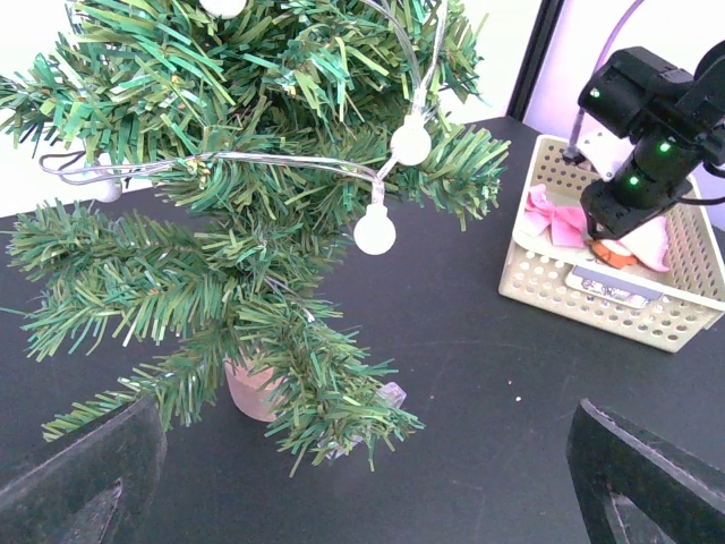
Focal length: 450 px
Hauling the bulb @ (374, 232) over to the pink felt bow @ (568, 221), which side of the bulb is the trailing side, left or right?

left

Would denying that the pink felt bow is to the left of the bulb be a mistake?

no

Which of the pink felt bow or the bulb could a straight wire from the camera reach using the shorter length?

the bulb

